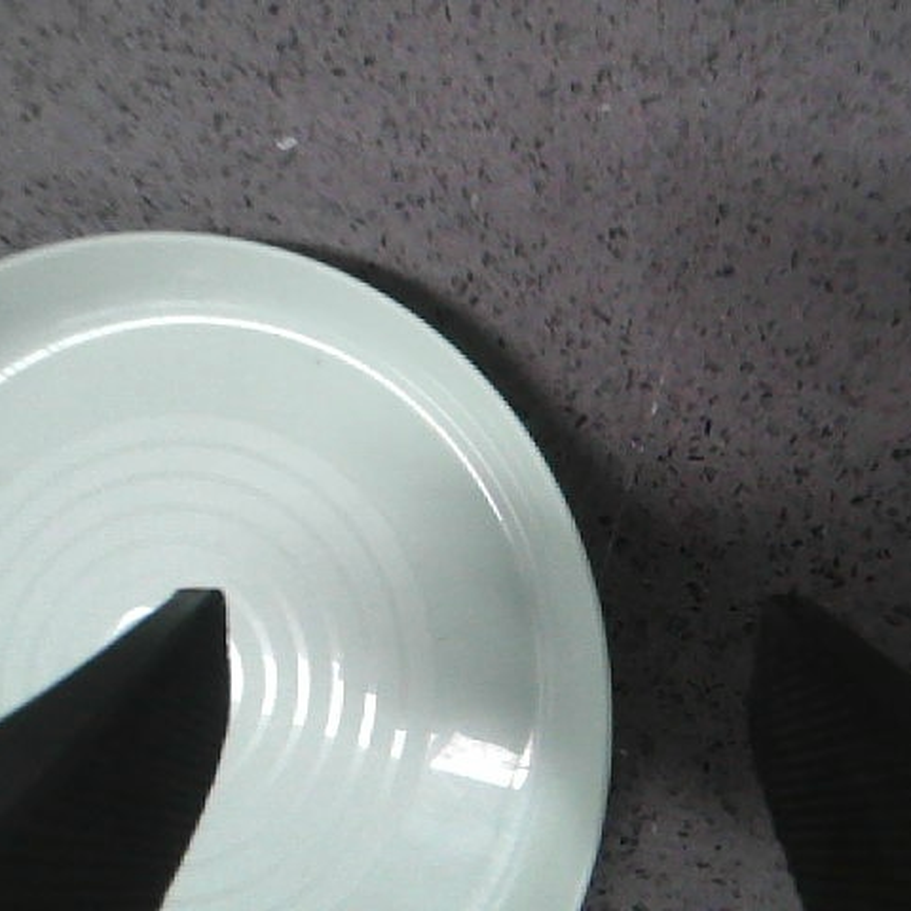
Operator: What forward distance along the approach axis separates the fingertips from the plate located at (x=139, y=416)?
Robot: 3.8 inches
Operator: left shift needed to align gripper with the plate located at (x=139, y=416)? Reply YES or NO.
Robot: YES
